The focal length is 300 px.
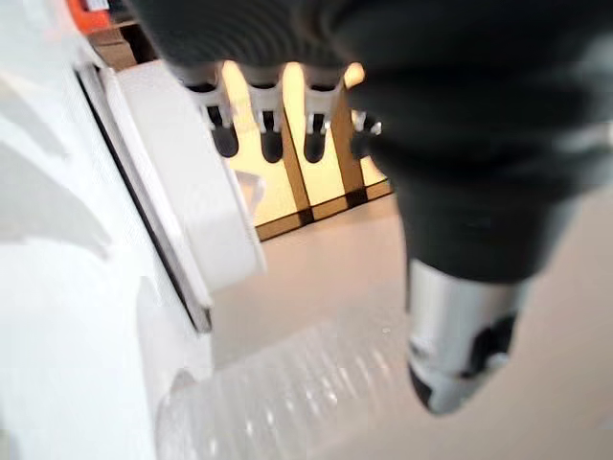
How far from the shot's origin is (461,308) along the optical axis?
67 millimetres

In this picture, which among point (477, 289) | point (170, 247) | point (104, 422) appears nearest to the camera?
point (477, 289)

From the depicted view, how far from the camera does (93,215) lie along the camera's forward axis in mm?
170

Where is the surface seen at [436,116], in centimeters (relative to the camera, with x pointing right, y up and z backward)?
(2.1, 2.3, -5.2)

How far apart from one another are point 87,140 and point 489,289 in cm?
26.5

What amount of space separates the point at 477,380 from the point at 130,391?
0.441 ft

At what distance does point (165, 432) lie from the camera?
136mm

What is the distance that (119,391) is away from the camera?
0.394 feet

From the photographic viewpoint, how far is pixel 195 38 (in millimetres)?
71

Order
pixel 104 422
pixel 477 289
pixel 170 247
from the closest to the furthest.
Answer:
pixel 477 289 < pixel 104 422 < pixel 170 247

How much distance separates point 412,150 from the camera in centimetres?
5.8

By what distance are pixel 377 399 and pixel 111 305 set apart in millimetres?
133

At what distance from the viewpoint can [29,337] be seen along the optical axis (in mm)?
80

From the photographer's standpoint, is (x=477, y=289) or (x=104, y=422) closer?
(x=477, y=289)

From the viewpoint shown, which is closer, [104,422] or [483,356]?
[483,356]

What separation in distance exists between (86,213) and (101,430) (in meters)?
0.113

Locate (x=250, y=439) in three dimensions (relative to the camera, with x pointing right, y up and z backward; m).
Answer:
(-0.027, -0.082, -0.129)

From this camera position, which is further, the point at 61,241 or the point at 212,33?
the point at 61,241

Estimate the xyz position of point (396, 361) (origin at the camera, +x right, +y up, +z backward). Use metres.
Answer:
(0.040, -0.056, -0.146)

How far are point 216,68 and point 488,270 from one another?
102 mm

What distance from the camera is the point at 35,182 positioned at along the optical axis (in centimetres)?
11.7

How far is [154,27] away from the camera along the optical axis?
77mm

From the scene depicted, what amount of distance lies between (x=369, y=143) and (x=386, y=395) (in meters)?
0.114
